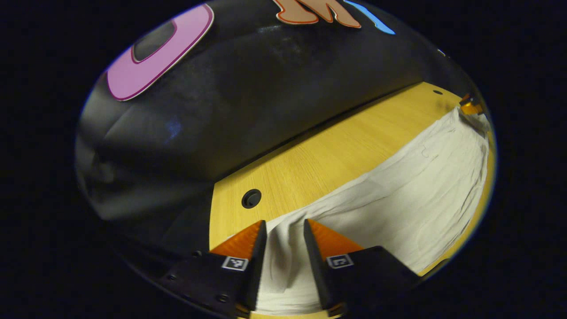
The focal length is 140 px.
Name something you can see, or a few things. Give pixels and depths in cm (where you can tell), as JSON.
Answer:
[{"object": "white trousers", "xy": [399, 204]}, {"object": "desk", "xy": [319, 155], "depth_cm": 31.7}]

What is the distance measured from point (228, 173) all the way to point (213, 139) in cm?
12.1

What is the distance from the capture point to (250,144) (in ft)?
1.113

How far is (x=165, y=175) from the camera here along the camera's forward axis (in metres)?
0.289

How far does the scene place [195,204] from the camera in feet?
1.192

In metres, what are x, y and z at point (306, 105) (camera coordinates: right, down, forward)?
(0.055, -0.151, 0.307)

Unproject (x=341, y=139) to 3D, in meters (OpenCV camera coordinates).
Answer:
(0.143, -0.062, 0.320)

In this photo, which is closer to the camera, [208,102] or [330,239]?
[330,239]

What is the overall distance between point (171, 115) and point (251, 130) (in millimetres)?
194

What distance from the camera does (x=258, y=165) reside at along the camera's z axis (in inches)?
14.36

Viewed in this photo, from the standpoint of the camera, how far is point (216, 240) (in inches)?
9.71

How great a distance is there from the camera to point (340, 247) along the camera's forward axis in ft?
0.266

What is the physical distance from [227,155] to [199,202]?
0.677 ft

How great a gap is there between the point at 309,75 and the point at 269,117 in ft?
0.467

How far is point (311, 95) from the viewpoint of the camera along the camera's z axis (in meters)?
0.291

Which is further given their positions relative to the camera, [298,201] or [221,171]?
[221,171]

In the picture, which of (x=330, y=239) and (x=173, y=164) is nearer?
(x=330, y=239)

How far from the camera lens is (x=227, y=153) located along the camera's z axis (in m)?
0.333
